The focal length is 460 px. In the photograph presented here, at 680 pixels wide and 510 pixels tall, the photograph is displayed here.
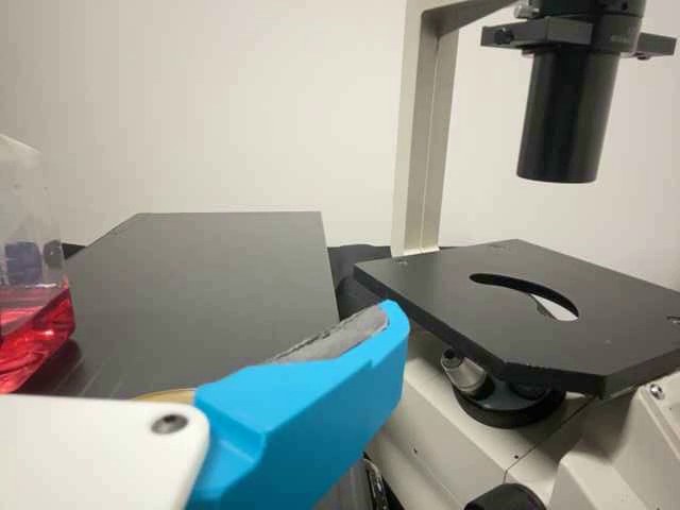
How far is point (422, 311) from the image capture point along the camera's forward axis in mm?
287

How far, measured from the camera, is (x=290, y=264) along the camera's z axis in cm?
43.6

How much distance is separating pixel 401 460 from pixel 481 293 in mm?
169

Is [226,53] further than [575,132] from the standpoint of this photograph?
Yes

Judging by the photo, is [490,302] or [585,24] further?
[490,302]

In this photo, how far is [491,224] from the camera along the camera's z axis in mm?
1057

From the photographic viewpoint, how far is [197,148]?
3.293 feet

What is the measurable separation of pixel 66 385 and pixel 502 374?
228 millimetres

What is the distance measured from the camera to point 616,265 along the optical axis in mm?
1091

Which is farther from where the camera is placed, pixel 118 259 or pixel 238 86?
pixel 238 86

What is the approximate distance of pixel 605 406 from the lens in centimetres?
25.4

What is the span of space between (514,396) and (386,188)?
77.2 centimetres

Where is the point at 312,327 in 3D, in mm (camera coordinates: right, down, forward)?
(-19, 50, 314)

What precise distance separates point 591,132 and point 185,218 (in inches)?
18.92

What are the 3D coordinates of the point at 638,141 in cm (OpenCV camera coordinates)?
(63.2, -23.9, 99.7)

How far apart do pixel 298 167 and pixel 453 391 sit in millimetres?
757

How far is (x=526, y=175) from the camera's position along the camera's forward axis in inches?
11.24

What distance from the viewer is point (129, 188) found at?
1.029 m

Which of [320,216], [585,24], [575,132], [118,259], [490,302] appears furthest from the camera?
[320,216]

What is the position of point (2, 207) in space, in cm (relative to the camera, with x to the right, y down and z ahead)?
(-16.9, -2.3, 23.4)

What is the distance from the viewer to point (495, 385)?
314 mm

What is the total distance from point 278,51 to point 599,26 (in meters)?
0.812

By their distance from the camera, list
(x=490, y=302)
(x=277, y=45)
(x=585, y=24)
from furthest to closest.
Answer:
1. (x=277, y=45)
2. (x=490, y=302)
3. (x=585, y=24)
